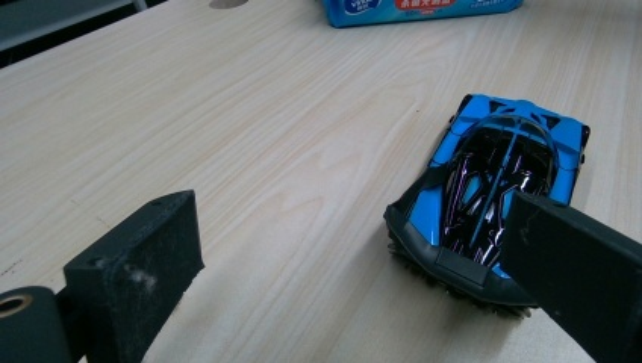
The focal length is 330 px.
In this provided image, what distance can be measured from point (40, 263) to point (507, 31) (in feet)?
1.29

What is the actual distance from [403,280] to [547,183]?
74 mm

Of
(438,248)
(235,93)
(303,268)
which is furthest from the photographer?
(235,93)

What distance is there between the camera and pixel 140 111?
25.6cm

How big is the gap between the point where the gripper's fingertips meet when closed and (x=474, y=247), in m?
0.05

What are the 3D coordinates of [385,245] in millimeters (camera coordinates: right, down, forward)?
(32, 32, 162)

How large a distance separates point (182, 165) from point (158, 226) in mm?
152

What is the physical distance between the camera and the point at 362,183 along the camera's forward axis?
0.19 m

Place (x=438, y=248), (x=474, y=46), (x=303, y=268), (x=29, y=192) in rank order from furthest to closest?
(x=474, y=46) → (x=29, y=192) → (x=303, y=268) → (x=438, y=248)

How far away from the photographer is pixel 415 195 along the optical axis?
145 millimetres

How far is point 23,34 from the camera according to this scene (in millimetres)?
1460

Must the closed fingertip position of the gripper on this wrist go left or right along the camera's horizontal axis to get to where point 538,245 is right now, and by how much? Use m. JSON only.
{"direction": "right", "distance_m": 0.044}

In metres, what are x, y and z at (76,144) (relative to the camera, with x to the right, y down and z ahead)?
(-0.175, -0.027, 0.234)

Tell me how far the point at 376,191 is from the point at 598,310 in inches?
4.92

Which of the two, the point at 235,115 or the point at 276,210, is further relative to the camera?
the point at 235,115

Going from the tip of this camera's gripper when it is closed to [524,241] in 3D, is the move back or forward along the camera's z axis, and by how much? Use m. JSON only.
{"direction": "back", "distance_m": 0.029}

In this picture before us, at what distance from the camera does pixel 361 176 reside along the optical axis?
19.4 centimetres

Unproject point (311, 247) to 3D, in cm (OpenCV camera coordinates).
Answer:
(-0.5, 3.3, 16.5)

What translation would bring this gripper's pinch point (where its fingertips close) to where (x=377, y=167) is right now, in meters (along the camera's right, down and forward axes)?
(0.025, -0.016, 0.085)

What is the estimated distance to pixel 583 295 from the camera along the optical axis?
0.07 meters

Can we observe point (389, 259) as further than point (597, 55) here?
No

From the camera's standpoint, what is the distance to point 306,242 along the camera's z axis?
0.546 ft

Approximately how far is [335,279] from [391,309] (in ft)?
0.09

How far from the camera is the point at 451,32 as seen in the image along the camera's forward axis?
31.1cm

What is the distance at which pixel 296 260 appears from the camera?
160 mm

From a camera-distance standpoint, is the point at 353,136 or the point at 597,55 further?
the point at 597,55

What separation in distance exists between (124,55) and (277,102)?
190 millimetres
